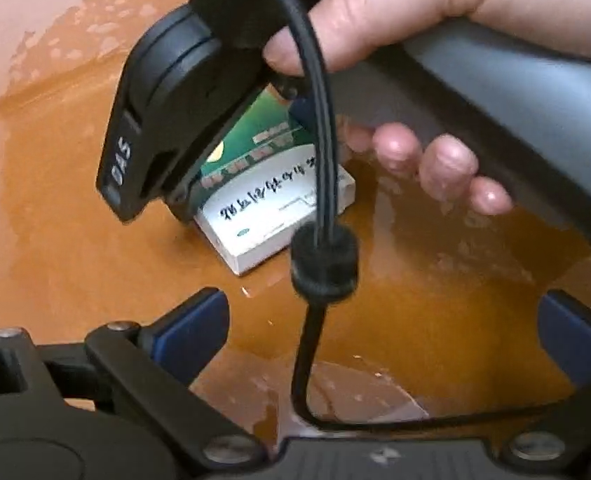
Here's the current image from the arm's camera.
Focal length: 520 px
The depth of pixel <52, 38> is 31.9 centimetres.
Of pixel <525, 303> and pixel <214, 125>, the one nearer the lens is pixel <214, 125>.
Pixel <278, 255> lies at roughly 23.9 centimetres from the camera.
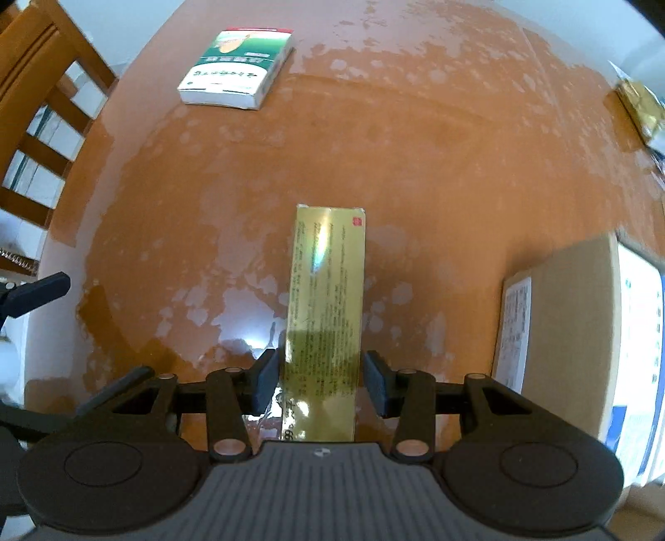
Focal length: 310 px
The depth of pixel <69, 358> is 16.2 centimetres.
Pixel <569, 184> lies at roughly 21.0 centimetres from the camera.
